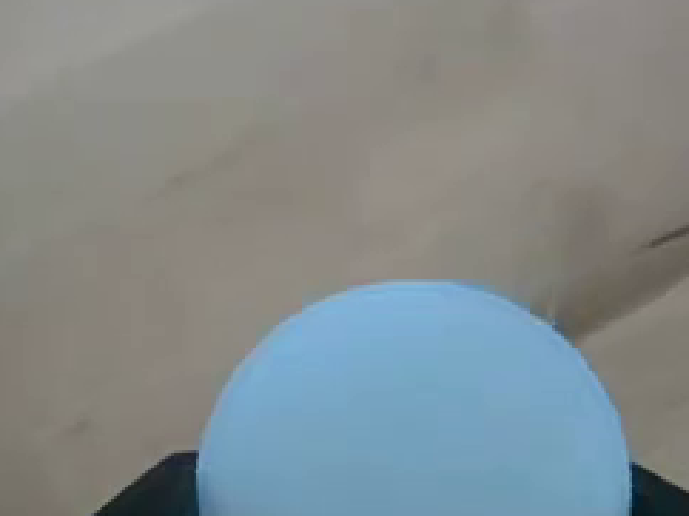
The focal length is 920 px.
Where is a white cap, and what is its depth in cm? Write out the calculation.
Position in the image: (411, 446)
Edge pixels: (200, 496), (627, 496)
Apparent span = 627 - 200 = 427 px
Physical span ~ 4.3 cm
Distance = focal length * physical span / apparent span = 920 * 4.3 / 427 = 9.3 cm
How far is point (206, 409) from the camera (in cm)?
30.1
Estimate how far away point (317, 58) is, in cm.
31.1
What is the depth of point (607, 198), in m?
0.322
